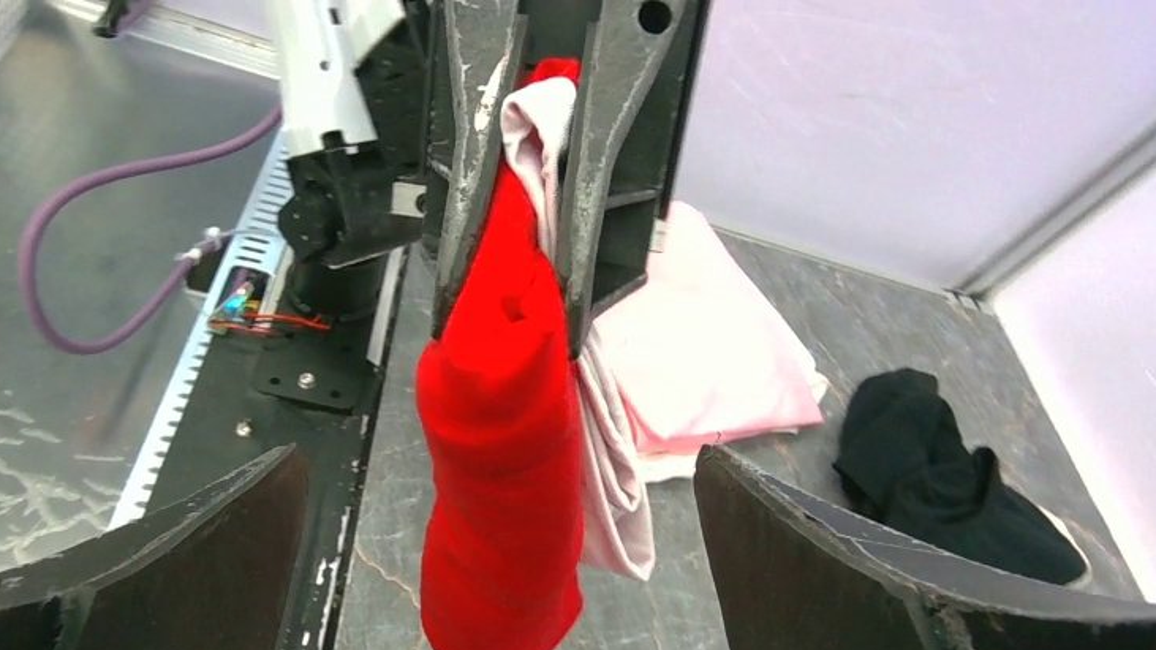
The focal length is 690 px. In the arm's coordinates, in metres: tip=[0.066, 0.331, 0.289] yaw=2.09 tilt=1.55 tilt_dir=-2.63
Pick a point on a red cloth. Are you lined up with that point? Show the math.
Red cloth: at (498, 410)
Going straight down, the gripper lands at: (500, 458)
Gap right in the image ≈ -0.012 m
Gap up in the image ≈ -0.015 m, after correcting for the viewing angle (in raw pixels, the point is above the landing spot)
Image right, in the arm's axes = (cos(yaw), sin(yaw)) = (cos(2.09), sin(2.09)) = (-0.496, 0.868)
Image up, in the arm's axes = (-sin(yaw), cos(yaw)) = (-0.868, -0.496)
Move = gap right · image right + gap up · image up = -0.012 · (-0.496, 0.868) + (-0.015) · (-0.868, -0.496) = (0.019, -0.003) m
Goal = tip + move = (0.066, 0.331) + (0.019, -0.003) = (0.085, 0.328) m
Distance to move = √(0.019² + (-0.003)²) = 0.019 m
Lined up (within 0.02 m)? 0.019 < 0.02, so yes
